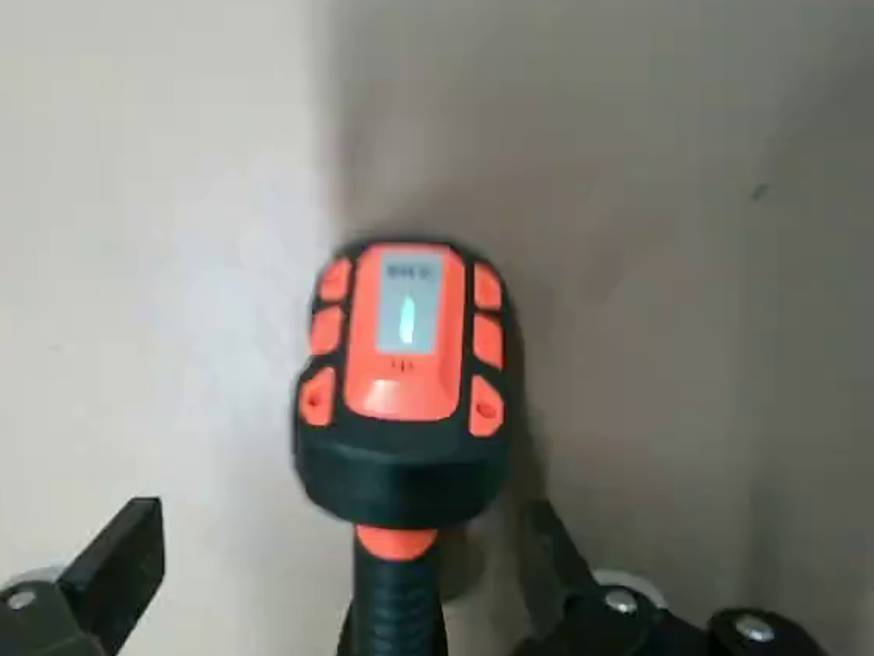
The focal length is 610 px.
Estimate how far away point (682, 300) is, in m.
0.24
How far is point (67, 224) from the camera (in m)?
0.26
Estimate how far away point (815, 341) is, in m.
0.24
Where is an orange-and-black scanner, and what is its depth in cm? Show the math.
Position in the image: (411, 381)
Edge pixels: (295, 459), (506, 459)
Span in the image = 506 - 295 = 211 px
Real span ≈ 6.7 cm
Depth = focal length × real span / span in the image = 610 × 6.7 / 211 = 19.4 cm
